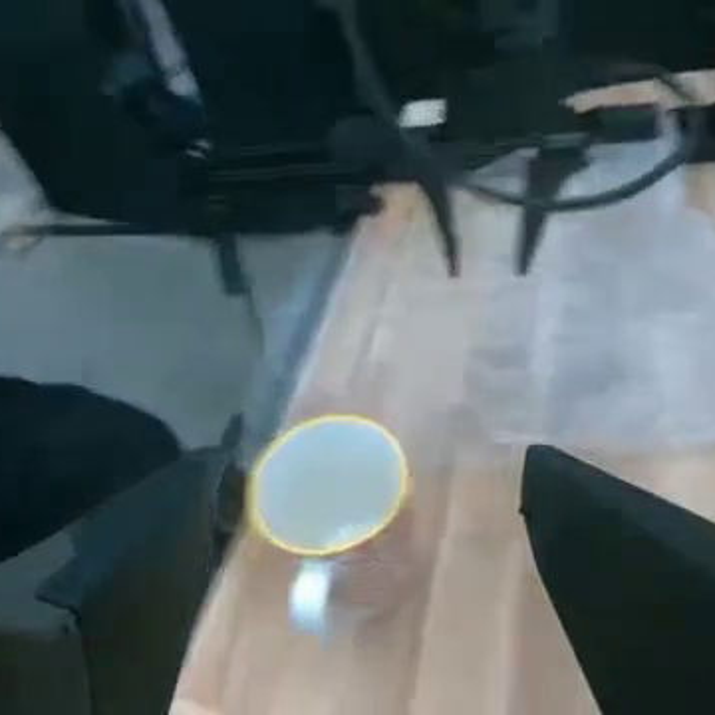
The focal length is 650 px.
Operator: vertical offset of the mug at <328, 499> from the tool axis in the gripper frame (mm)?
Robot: down: 129
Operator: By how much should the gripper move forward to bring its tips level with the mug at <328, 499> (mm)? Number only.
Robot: 192
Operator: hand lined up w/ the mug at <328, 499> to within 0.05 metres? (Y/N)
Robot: N.
